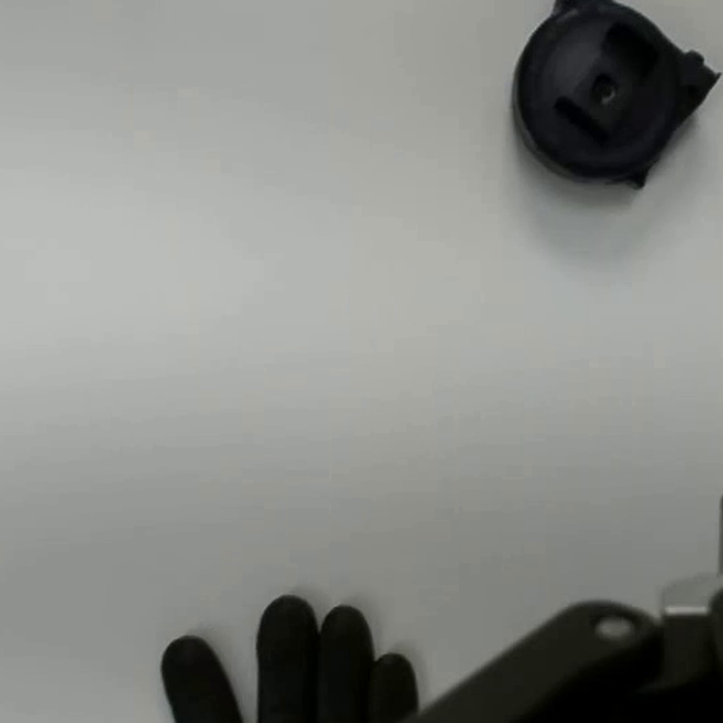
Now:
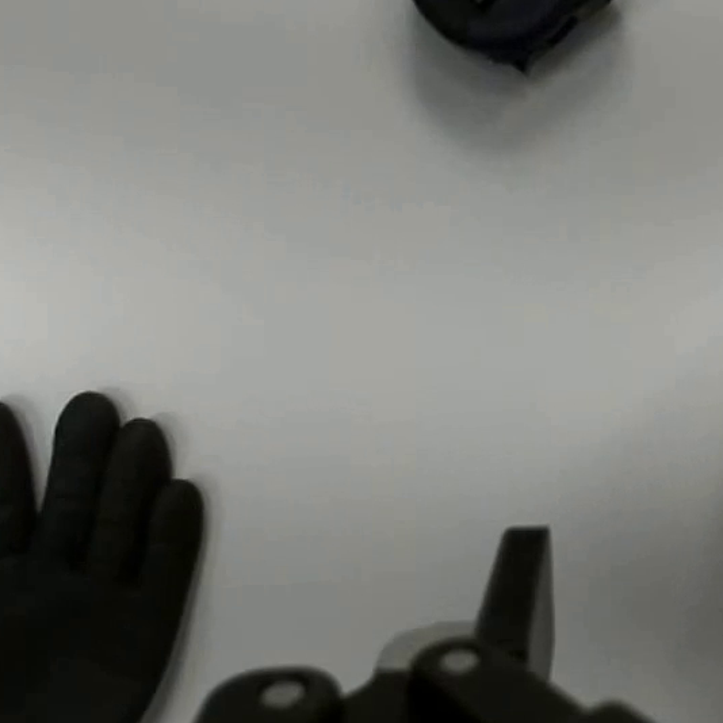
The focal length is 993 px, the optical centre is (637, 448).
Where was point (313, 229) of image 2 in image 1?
[461, 378]
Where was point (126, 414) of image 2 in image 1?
[321, 610]
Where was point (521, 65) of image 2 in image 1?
[638, 178]
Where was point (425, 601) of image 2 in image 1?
hidden
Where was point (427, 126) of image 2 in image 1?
[545, 255]
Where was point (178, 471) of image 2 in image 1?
[379, 648]
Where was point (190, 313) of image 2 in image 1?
[359, 491]
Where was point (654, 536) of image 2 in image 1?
out of view
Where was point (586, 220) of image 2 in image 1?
[703, 301]
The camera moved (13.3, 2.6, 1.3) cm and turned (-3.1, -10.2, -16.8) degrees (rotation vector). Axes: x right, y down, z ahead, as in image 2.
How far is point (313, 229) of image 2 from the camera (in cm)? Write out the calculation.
Same point in image 1: (461, 378)
Lens distortion: small
Without the rotation = (461, 378) rotated by (3.1, 10.2, 16.8) degrees = (672, 304)
Shift in x = 672 − 313 = 359 px
Pixels from centre = 672 − 637 = 35 px
Depth = (focal length × move right − pixels from centre × move ahead) ÷ shift = (993 × 13.3 − 35 × 1.3) ÷ 359 = (13206.9 − 45.5) ÷ 359 = 13161.4 ÷ 359 = 36.7 cm
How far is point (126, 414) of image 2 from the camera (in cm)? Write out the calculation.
Same point in image 1: (321, 610)
Lens distortion: small
Without the rotation = (321, 610) rotated by (3.1, 10.2, 16.8) degrees = (482, 482)
Shift in x = 482 − 126 = 356 px
Pixels from centre = 482 − 637 = -155 px
Depth = (focal length × move right − pixels from centre × move ahead) ÷ shift = (993 × 13.3 − (-155) × 1.3) ÷ 356 = (13206.9 − (-201.5)) ÷ 356 = 13408.4 ÷ 356 = 37.7 cm
